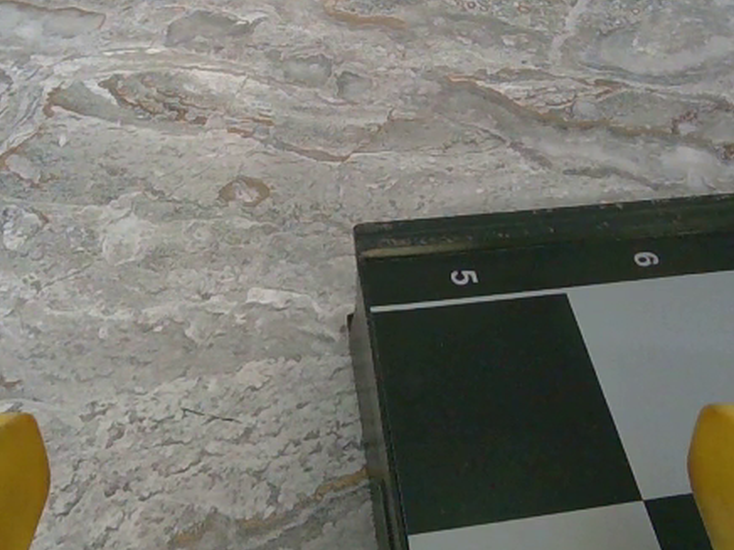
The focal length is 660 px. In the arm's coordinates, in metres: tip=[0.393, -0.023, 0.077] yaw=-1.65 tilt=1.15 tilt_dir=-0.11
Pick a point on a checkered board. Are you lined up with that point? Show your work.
Checkered board: pixel (579, 414)
Spot straight below the gripper: (357, 541)
Error right in the image ≈ 0.039 m
Error up in the image ≈ 0.011 m
Image right, in the arm's axes = (cos(yaw), sin(yaw)) = (cos(-1.65), sin(-1.65)) = (-0.079, -0.997)
Image up, in the arm's axes = (-sin(yaw), cos(yaw)) = (0.997, -0.079)
Move = error right × image right + error up × image up = 0.039 × (-0.079, -0.997) + 0.011 × (0.997, -0.079) = (0.008, -0.040) m
Goal = tip + move = (0.393, -0.023) + (0.008, -0.040) = (0.401, -0.063) m
Distance to move = √(0.008² + (-0.040)²) = 0.041 m
Lined up (within 0.02 m)? 0.041 ≥ 0.02, so no
